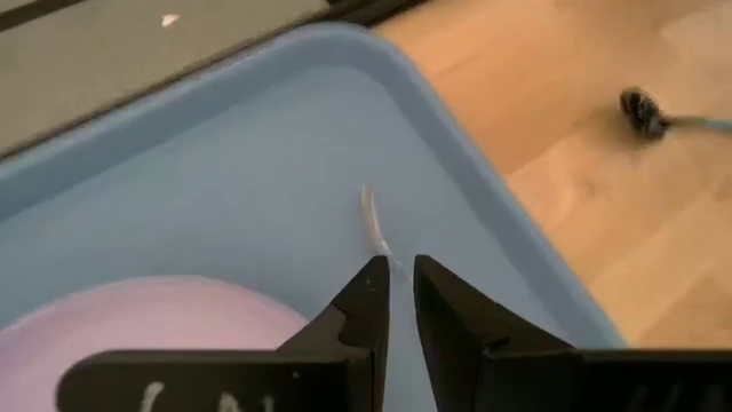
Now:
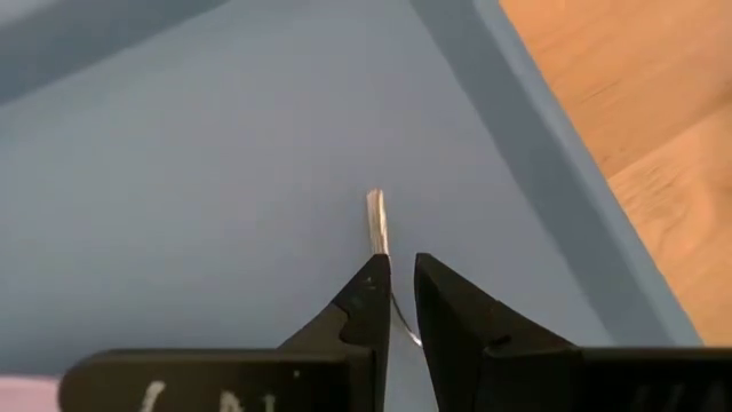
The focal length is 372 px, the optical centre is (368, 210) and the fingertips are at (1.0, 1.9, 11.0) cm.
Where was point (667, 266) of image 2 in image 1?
[550, 230]
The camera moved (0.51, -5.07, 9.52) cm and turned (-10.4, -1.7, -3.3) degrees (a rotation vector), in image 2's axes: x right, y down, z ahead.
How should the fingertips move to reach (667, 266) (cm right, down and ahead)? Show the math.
Match in image 1: (550, 230)
Lens distortion: small
Corrected for the turn = (550, 230) rotated by (10.4, 1.7, 3.3) degrees = (565, 173)
Parallax in x = 565 − 667 = -102 px
Pixels from centre = 565 − 368 = 197 px
Depth = (focal length × move right − pixels from centre × move ahead) ÷ parallax = (372 × 0.51 − 197 × 9.52) ÷ (-102) = (189.72 − 1875.44) ÷ (-102) = -1685.72 ÷ (-102) = 16.5 cm
Right of the camera ≈ 13.4 cm
Down from the camera ≈ 2.5 cm
Offset = (right, down, depth) − fingertips = (13.4, 2.5, 16.5) − (1.0, 1.9, 11.0) = (12.4, 0.6, 5.5) cm
Would the fingertips close on that exact spot? no
